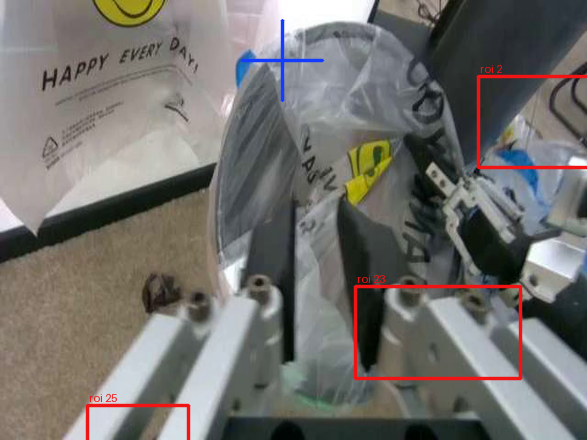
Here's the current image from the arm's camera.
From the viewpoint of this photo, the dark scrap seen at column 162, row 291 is 540 millimetres away.
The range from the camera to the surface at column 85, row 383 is 448 millimetres.
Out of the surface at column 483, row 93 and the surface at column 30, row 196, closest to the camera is the surface at column 30, row 196.
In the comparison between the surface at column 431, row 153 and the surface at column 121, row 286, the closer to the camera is the surface at column 431, row 153.
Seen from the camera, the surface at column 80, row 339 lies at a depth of 471 millimetres.
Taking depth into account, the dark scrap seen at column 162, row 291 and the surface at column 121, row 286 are 70 millimetres apart.
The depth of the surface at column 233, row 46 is 448 millimetres.
